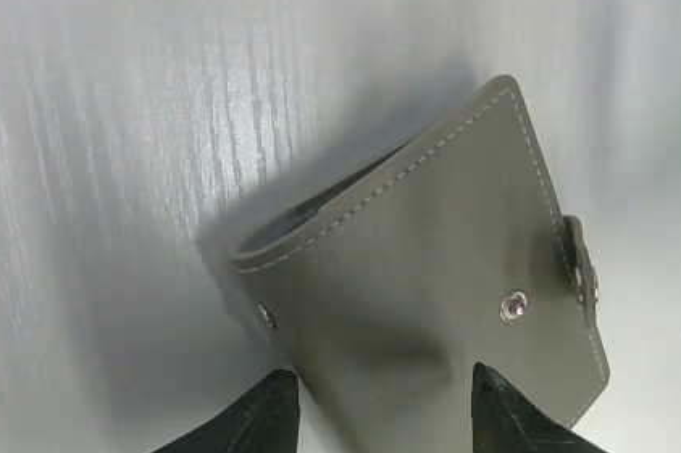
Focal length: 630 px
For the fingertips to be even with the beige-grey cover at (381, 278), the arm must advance 1.2 cm.
